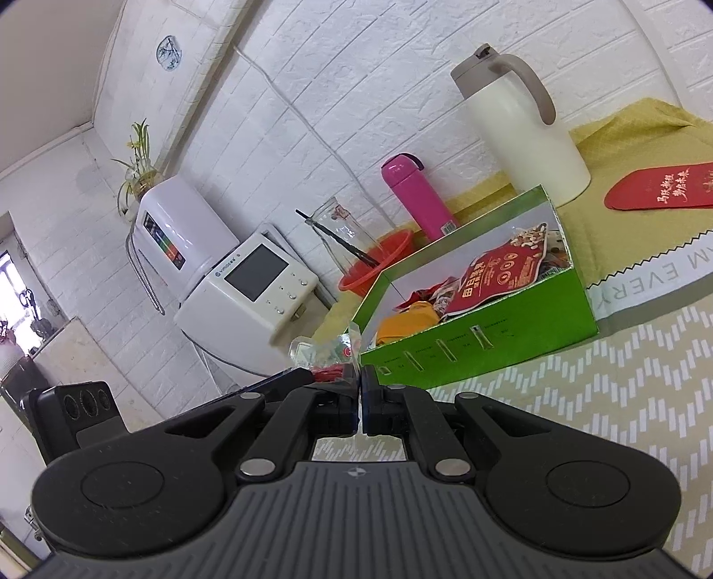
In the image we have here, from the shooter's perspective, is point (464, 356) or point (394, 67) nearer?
point (464, 356)

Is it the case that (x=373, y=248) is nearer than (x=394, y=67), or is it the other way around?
(x=394, y=67)

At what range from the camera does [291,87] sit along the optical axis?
2.024ft

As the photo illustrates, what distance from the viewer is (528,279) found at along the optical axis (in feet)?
0.834

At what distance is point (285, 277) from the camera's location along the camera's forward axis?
33.42 inches

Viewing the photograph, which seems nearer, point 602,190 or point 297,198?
point 602,190

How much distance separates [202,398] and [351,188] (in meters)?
0.889

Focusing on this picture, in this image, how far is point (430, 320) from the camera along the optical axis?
330 mm

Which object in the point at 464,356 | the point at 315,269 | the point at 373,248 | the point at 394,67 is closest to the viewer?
the point at 464,356

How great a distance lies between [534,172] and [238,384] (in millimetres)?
1075

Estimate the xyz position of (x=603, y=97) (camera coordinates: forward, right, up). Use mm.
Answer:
(375, 415, 327)

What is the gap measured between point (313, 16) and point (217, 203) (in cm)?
62.7

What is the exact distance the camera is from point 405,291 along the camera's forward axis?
1.720ft

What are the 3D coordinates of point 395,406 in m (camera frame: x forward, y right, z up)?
(0.093, 0.011, -0.034)

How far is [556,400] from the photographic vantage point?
0.203 metres

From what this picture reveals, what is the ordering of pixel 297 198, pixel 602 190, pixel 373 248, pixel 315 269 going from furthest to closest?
pixel 315 269
pixel 297 198
pixel 373 248
pixel 602 190

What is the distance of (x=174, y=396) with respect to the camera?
0.993 m

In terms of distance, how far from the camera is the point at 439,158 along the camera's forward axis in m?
0.594

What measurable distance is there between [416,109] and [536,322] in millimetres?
487

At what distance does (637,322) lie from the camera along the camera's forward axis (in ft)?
0.621

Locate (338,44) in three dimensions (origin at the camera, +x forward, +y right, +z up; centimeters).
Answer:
(52.0, -4.0, 48.0)

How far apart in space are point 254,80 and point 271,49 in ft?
0.301

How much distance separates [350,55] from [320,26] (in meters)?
0.096
